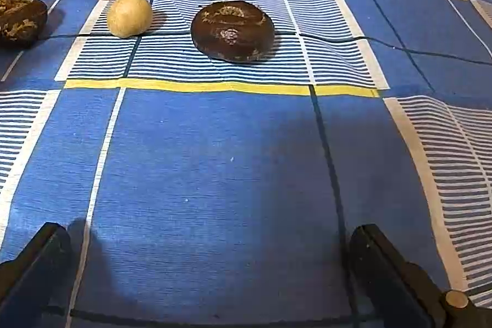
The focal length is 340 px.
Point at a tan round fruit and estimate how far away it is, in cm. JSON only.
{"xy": [129, 16], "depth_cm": 17.7}
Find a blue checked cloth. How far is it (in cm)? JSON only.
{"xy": [429, 98], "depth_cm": 15.8}
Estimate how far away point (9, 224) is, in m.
0.109
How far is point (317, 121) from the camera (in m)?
0.147
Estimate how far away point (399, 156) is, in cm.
13.2
